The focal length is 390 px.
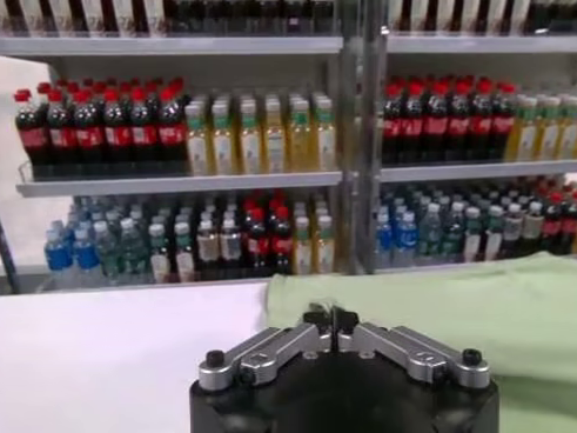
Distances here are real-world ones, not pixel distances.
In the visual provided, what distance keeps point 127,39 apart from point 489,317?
0.997 m

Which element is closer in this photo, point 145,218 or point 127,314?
point 127,314

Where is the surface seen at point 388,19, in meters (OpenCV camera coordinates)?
(0.259, -0.508, 0.993)

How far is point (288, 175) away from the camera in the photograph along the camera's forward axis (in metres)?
1.104

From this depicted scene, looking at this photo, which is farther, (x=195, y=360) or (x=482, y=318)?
(x=482, y=318)

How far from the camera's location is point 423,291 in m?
0.424

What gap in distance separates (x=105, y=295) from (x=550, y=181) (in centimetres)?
148.3

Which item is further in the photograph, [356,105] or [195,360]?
[356,105]

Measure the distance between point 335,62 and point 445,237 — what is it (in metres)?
0.657

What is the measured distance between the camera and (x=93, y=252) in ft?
3.799

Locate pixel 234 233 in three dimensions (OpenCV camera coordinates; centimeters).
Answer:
(-16.0, 5.1, 116.6)

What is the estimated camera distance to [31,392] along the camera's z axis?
31.3 centimetres

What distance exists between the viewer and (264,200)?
126.8cm

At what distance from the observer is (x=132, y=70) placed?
4.193 ft

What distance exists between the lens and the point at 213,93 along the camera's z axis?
130.0 cm

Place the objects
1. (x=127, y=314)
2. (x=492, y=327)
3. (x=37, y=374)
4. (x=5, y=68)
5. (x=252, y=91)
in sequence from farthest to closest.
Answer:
(x=5, y=68)
(x=252, y=91)
(x=127, y=314)
(x=492, y=327)
(x=37, y=374)

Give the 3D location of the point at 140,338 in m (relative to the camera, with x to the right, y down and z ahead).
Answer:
(-0.139, 0.114, 0.369)

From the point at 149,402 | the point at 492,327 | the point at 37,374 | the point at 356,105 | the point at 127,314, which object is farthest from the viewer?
the point at 356,105

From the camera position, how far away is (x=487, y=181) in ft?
4.665

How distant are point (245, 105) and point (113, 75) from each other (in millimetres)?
525

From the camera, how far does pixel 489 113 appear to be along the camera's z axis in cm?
111.3

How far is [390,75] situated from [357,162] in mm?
483

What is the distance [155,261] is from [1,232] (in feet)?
1.275
